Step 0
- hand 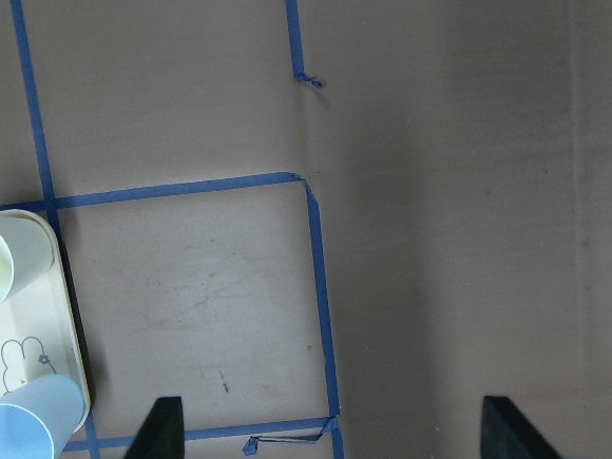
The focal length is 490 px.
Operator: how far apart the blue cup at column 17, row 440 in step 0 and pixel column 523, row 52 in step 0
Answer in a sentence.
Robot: The vector from the blue cup at column 17, row 440 in step 0 to pixel column 523, row 52 in step 0 has a length of 56.7 centimetres.
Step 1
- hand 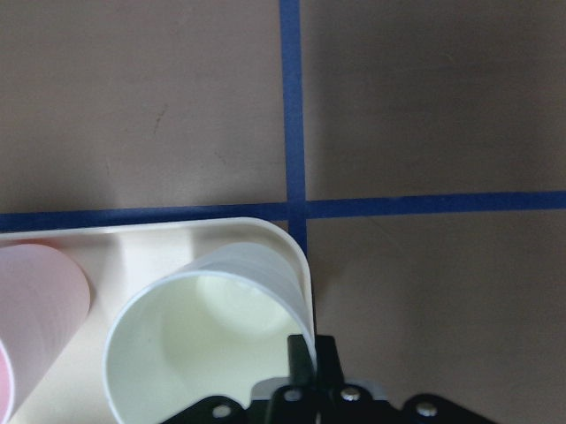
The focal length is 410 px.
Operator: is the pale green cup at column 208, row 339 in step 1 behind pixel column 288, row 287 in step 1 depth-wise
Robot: Yes
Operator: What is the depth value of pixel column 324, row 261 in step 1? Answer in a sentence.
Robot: In camera coordinates, pixel column 324, row 261 in step 1 has a depth of 22.5 centimetres.
